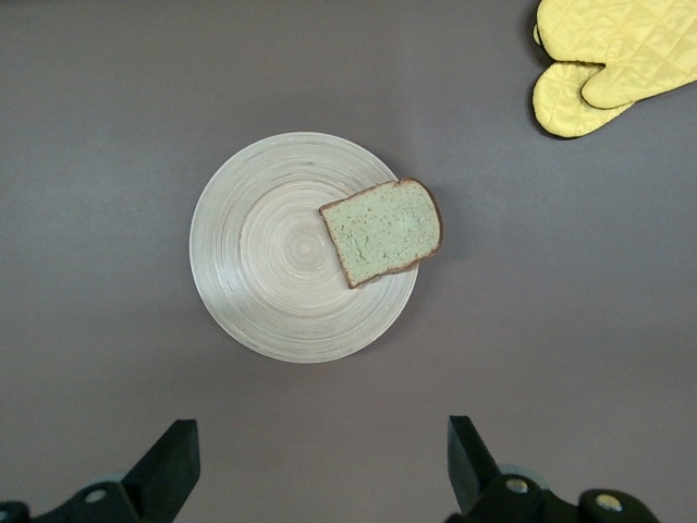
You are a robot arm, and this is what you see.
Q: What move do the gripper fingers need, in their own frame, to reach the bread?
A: 52mm right, 77mm up, 371mm forward
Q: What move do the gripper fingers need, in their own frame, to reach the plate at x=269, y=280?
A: 104mm left, 6mm up, 420mm forward
